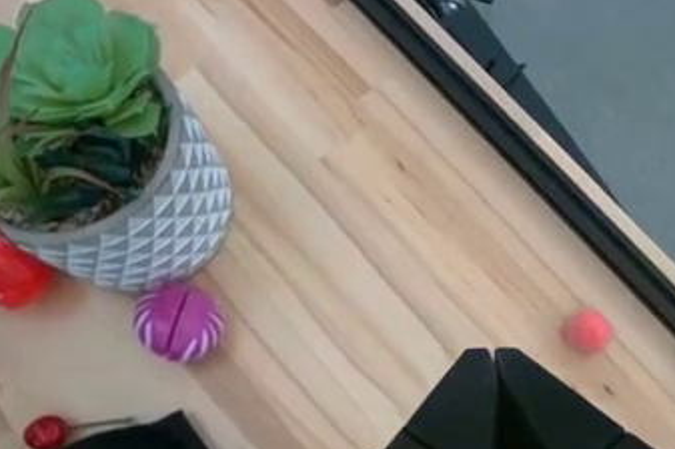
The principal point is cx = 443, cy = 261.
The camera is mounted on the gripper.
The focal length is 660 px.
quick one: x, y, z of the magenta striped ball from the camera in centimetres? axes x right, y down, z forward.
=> (-16.3, 3.5, 41.4)
